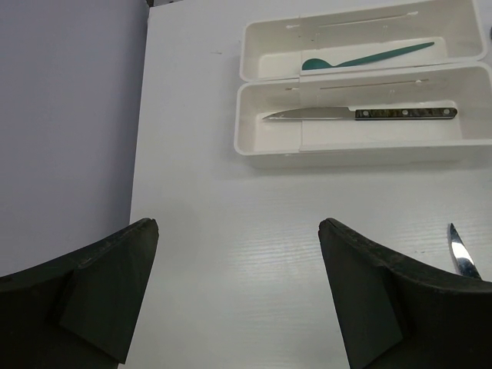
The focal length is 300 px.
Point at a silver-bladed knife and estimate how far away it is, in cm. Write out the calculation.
Location: (342, 113)
Endpoints: (272, 114), (456, 112)
Size in the image = sqrt((456 - 272)^2 + (114 - 112)^2) = 184 px
Real size: about 22.3 cm
Depth = focal length * real size / size in the image = 300 * 22.3 / 184 = 36.4 cm
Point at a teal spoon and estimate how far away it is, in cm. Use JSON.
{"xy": [311, 63], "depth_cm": 40.3}
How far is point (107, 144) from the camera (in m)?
0.434
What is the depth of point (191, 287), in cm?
36.5
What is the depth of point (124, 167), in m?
0.455
